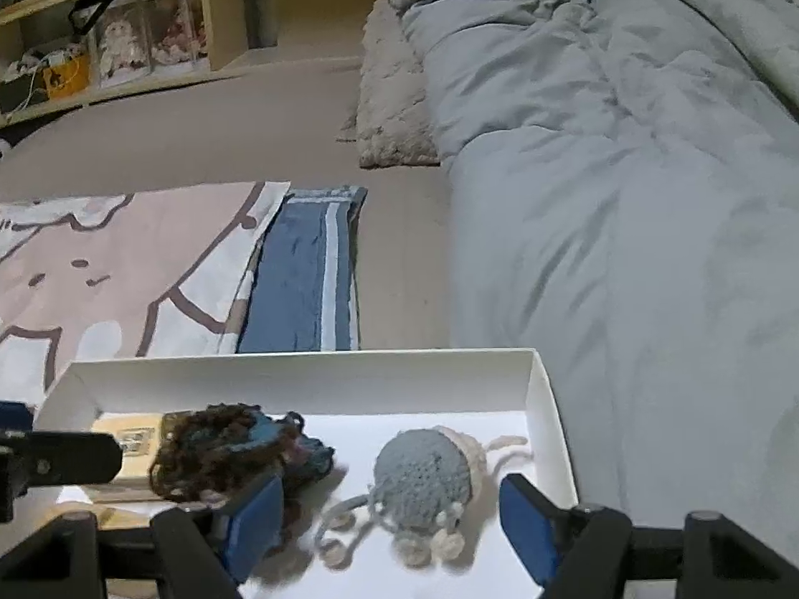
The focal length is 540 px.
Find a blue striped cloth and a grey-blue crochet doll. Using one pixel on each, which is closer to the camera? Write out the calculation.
Blue striped cloth: at (302, 305), depth ≈ 43.4 cm
Grey-blue crochet doll: at (429, 473), depth ≈ 25.1 cm
Depths: 25.1 < 43.4
Closer to the camera: grey-blue crochet doll
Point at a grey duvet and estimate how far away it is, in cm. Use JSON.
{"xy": [696, 195], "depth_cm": 28.5}
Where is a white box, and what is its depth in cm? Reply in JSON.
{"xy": [353, 399], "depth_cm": 33.1}
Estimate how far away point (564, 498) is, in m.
0.243
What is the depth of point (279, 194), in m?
0.566
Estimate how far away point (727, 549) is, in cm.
7.3
